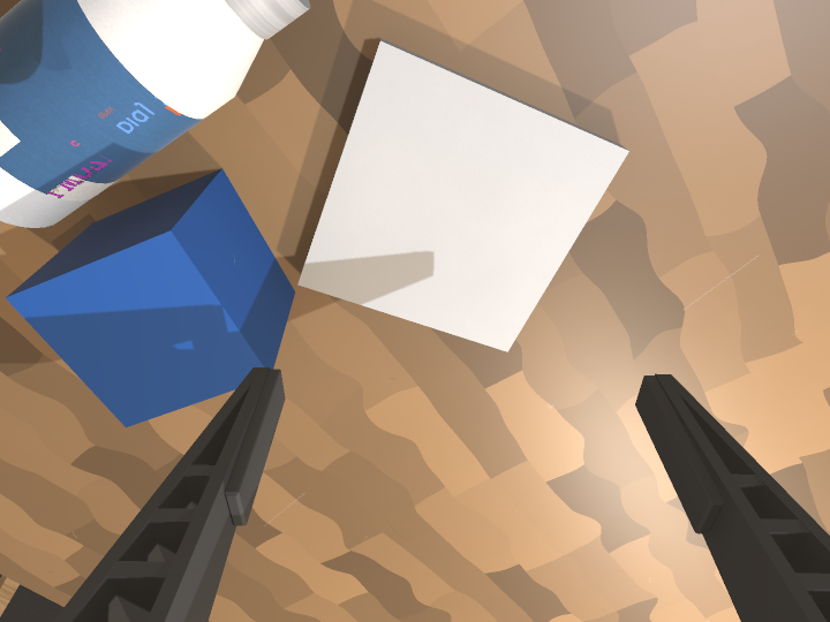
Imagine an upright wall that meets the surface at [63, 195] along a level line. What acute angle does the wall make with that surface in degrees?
38°
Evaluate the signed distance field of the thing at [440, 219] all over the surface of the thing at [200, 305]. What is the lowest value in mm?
5mm
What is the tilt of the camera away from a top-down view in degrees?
32°
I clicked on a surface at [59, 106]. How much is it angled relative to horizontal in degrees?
6°
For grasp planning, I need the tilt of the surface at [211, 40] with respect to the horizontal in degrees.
38°
